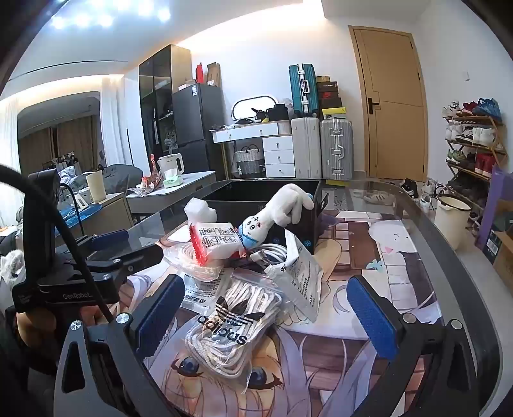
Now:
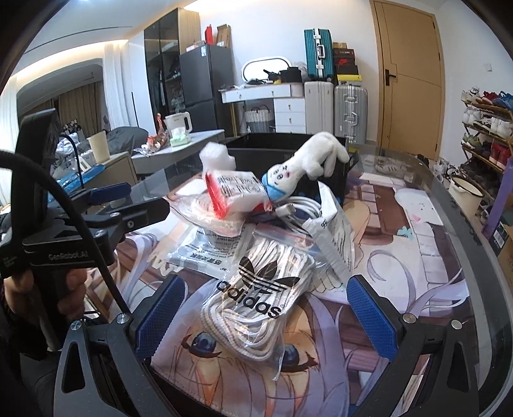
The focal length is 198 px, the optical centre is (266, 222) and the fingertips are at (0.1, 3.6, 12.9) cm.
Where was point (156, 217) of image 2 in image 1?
[151, 261]
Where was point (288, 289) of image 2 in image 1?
[255, 322]
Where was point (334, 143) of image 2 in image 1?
[299, 194]
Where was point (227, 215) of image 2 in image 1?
[207, 262]
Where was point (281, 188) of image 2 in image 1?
[253, 237]
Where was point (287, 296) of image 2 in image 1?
[254, 327]
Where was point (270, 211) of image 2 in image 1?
[245, 257]
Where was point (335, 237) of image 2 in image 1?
[297, 278]
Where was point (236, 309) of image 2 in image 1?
[212, 337]
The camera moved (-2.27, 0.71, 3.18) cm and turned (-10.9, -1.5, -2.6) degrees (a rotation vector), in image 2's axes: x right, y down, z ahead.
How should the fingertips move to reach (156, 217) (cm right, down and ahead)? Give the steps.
Same point in image 1: (151, 261)
Lens distortion: too large to triangulate
Depth ≈ 13.7 cm
Right of the camera ≈ -8.6 cm
Down from the camera ≈ -0.3 cm
Offset = (right, down, depth) - fingertips = (-8.6, -0.3, 13.7) - (0.1, 3.6, 12.9) = (-8.7, -3.9, 0.8) cm
Between the fingers? no
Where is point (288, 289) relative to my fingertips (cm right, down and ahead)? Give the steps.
Same point in image 1: (255, 322)
Lens distortion: too large to triangulate
Depth ≈ 12.3 cm
Right of the camera = (x - centre x) × depth / focal length = (288 - 266) × 12.3 / 198 = 1.4 cm
Down from the camera = (y - centre y) × depth / focal length = (289 - 222) × 12.3 / 198 = 4.2 cm
Offset = (right, down, depth) - fingertips = (1.4, 4.2, 12.3) - (0.1, 3.6, 12.9) = (1.3, 0.6, -0.6) cm
Between the fingers? yes
